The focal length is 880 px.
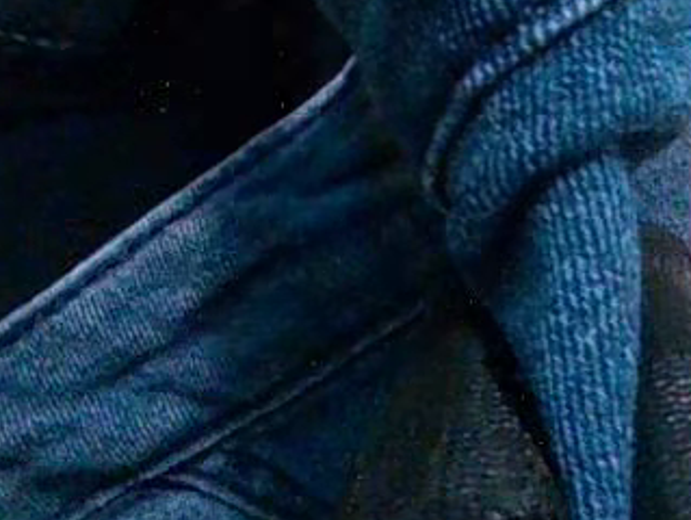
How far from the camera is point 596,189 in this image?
6.2cm

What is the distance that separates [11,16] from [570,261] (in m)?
0.125

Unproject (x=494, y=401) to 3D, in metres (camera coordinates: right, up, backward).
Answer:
(0.011, -0.010, -0.064)

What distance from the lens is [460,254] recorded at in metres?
0.070

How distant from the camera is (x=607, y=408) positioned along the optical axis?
6.0cm

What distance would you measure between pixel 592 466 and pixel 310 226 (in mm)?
53

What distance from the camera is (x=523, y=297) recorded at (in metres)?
0.063

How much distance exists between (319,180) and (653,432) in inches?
2.14

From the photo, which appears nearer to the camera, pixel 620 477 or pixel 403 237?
pixel 620 477

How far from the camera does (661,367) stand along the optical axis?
0.061 metres

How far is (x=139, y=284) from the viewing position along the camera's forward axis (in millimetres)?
111

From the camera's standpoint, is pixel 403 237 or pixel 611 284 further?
pixel 403 237

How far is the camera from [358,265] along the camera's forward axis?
0.350 feet

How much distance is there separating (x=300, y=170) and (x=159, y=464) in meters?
0.046

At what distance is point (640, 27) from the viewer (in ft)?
0.206

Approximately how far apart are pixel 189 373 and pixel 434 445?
2.38 inches

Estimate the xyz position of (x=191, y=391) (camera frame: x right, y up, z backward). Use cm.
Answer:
(-1.9, -1.6, -11.8)

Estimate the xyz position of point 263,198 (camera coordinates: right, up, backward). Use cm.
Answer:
(-0.9, 0.7, -10.6)

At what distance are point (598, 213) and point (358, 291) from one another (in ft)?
0.164

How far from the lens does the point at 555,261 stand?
0.062 metres

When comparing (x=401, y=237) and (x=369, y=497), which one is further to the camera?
(x=401, y=237)
